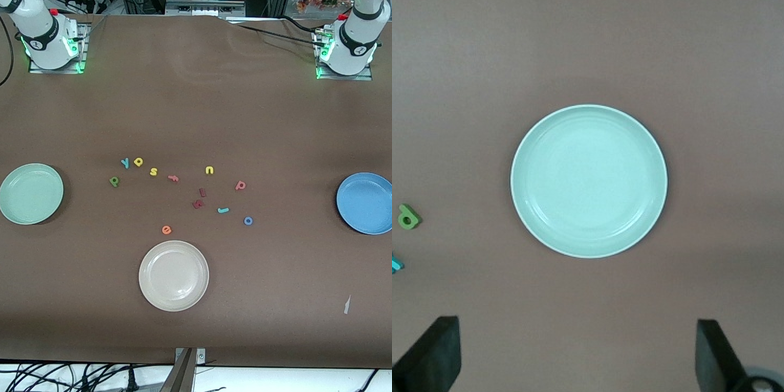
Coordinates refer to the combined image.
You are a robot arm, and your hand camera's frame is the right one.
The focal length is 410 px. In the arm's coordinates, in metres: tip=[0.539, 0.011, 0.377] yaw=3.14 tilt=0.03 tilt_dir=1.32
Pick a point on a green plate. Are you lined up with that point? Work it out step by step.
Green plate: pixel (587, 181)
Going straight down, the gripper lands at: (599, 186)
Gap right in the image ~ -0.016 m
Gap up in the image ~ 0.006 m
Image right, in the arm's axes = (cos(yaw), sin(yaw)) = (cos(3.14), sin(3.14)) = (-1.000, 0.002)
Image up, in the arm's axes = (-sin(yaw), cos(yaw)) = (-0.002, -1.000)
Move = gap right * image right + gap up * image up = -0.016 * (-1.000, 0.002) + 0.006 * (-0.002, -1.000) = (0.016, -0.006) m
Goal = tip + move = (0.539, 0.011) + (0.016, -0.006) = (0.555, 0.005) m
Distance to move = sqrt(0.016**2 + (-0.006)**2) = 0.017 m
Lined up (within 0.02 m)? 0.017 < 0.02, so yes
